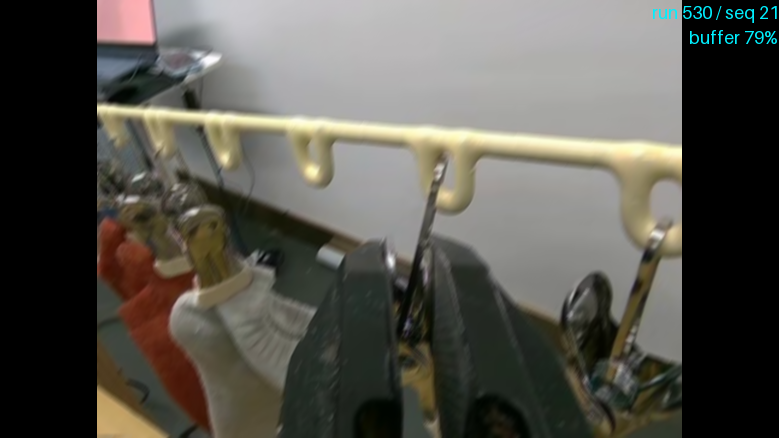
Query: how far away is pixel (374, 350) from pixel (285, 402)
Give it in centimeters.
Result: 1.4
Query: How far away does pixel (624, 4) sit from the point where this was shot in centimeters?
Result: 65.4
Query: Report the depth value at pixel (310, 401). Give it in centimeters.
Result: 6.2
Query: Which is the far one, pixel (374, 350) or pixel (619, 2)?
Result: pixel (619, 2)
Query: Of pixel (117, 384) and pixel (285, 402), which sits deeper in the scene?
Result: pixel (117, 384)
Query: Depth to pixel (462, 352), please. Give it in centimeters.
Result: 6.8
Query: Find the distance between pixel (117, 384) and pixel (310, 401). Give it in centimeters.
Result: 62.5
